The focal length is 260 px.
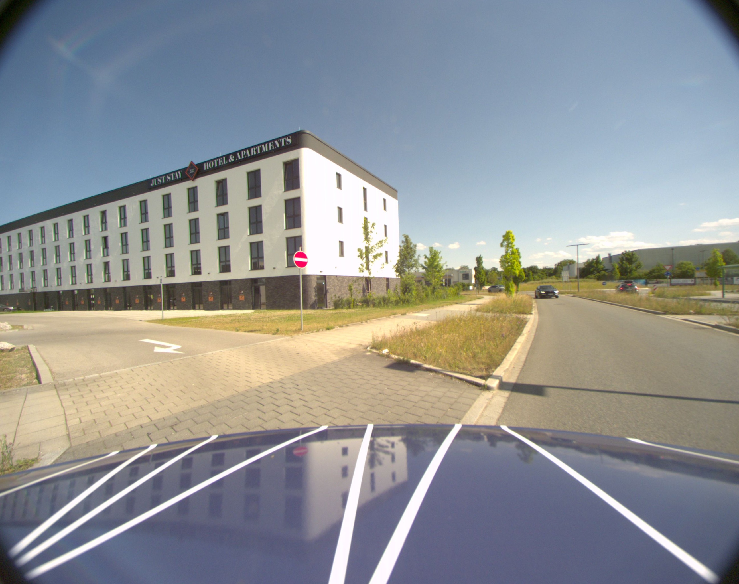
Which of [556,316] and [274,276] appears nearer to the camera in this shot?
[556,316]

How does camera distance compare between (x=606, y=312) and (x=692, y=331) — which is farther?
(x=606, y=312)

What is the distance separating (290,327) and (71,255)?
45.8 m

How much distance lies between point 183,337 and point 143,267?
27414 mm

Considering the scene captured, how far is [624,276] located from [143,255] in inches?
3991

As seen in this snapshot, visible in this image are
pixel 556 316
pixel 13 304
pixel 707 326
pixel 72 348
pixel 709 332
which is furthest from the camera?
pixel 13 304

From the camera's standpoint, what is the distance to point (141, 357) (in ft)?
22.4

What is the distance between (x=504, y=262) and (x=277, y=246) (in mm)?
18833

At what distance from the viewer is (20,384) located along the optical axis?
4.84 m

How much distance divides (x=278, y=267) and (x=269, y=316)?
7.28 m

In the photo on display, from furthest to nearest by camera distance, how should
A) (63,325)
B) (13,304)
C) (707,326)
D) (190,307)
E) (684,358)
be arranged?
(13,304)
(190,307)
(63,325)
(707,326)
(684,358)

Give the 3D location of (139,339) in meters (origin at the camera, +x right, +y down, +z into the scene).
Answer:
(-9.50, 1.81, 10.65)

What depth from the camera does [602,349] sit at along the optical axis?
655 cm

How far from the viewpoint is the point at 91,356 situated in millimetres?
7400

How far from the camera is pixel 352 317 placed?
44.3ft

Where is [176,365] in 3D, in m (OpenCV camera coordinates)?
(-4.27, 1.55, 5.71)

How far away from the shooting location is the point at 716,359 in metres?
5.28

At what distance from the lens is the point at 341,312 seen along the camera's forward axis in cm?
1606

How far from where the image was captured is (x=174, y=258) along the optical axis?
1073 inches

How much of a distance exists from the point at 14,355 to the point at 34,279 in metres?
52.4

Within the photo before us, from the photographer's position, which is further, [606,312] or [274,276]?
[274,276]

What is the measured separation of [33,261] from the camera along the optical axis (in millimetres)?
40514

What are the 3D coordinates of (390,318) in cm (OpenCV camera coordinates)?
(100, 121, 1324)
